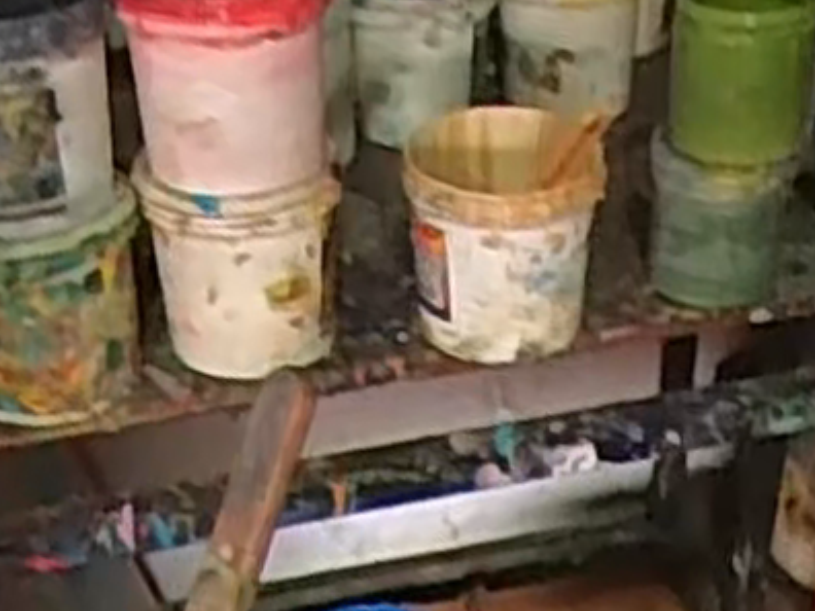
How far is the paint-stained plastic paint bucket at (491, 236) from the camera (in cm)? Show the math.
Endpoints: (499, 106), (499, 366)
Actual size ≈ 16.7 cm
Size in the image = 366 - 106 = 260 px
Focal length ≈ 1600 px
Distance from the camera = focal length · actual size / size in the image = 1600 · 16.7 / 260 = 102.8 cm
